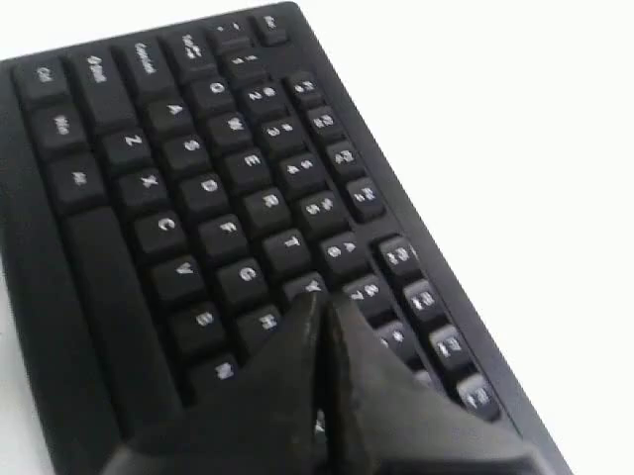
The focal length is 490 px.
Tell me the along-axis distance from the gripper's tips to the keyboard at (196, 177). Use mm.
Estimated 76 millimeters.
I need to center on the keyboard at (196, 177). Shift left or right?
Looks like left.
